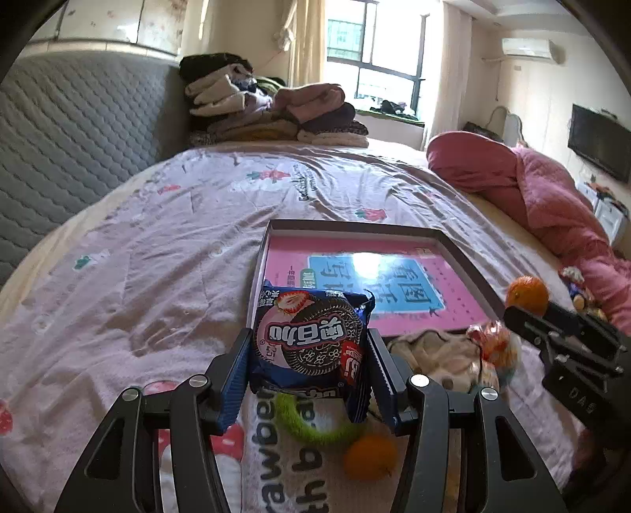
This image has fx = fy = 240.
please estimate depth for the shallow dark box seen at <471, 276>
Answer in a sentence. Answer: The depth of the shallow dark box seen at <471, 276> is 0.305 metres.
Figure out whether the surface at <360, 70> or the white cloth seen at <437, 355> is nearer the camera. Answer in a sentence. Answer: In the comparison between the white cloth seen at <437, 355> and the surface at <360, 70>, the closer to the camera is the white cloth seen at <437, 355>.
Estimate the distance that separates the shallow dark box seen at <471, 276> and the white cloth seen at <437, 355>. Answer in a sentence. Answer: A straight line from the shallow dark box seen at <471, 276> to the white cloth seen at <437, 355> would be 0.213 metres long.
